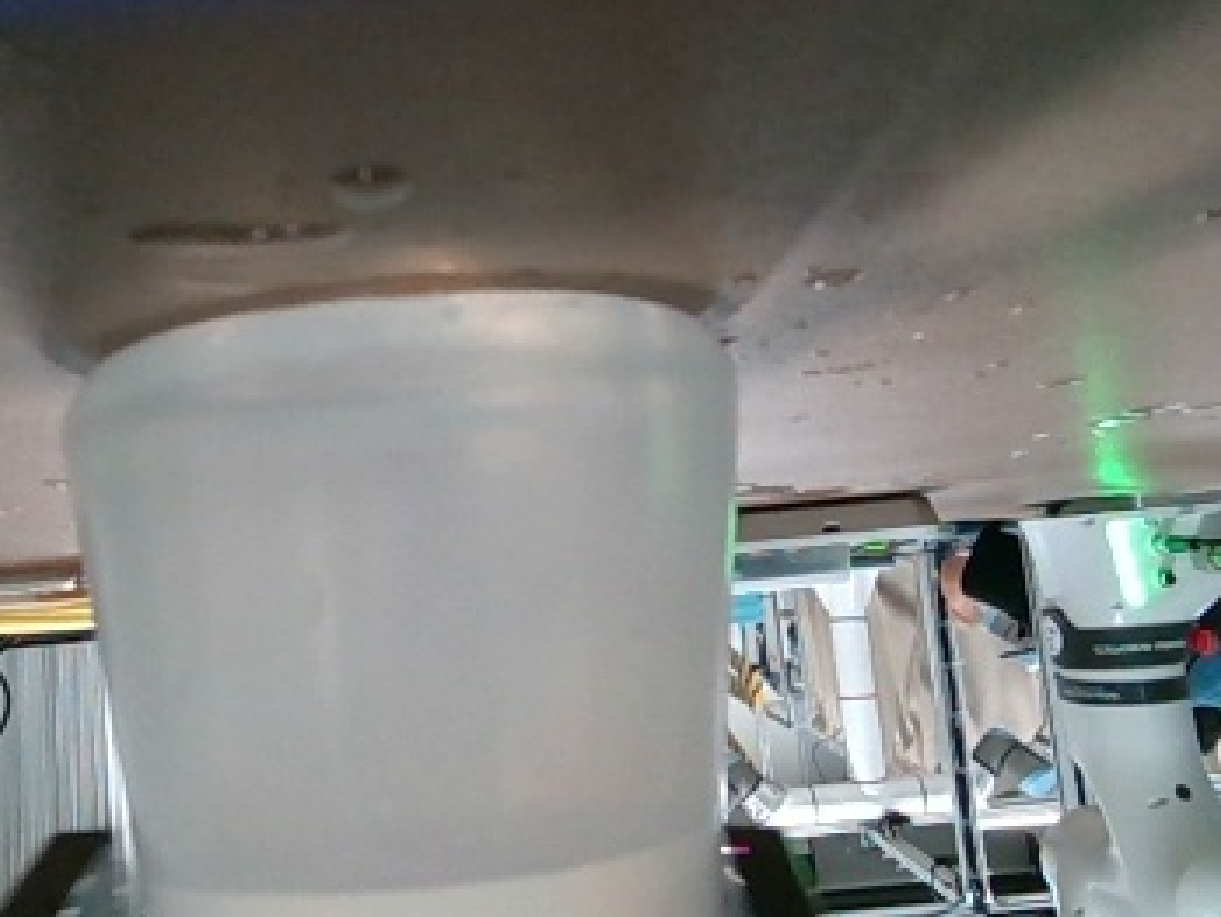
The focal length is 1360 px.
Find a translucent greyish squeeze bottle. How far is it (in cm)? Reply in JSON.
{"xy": [400, 757], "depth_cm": 11.6}
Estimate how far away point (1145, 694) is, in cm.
120.7
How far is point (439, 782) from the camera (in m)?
0.117
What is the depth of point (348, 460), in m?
0.115
